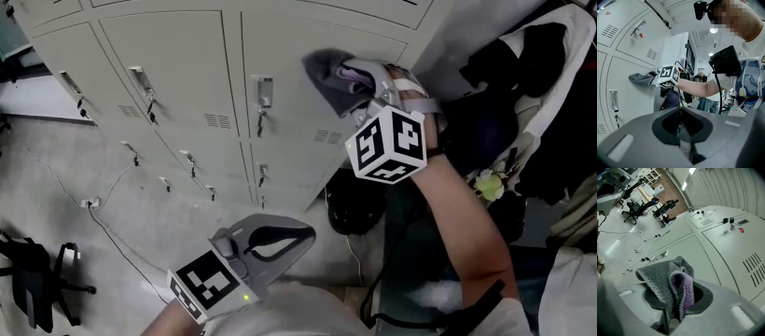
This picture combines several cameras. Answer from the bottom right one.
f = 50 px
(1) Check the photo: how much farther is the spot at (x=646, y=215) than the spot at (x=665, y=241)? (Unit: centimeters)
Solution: 153.3 centimetres
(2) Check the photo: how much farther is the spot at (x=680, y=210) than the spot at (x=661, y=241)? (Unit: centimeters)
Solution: 317.7 centimetres
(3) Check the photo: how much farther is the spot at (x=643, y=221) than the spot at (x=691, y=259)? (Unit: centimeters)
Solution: 146.9 centimetres
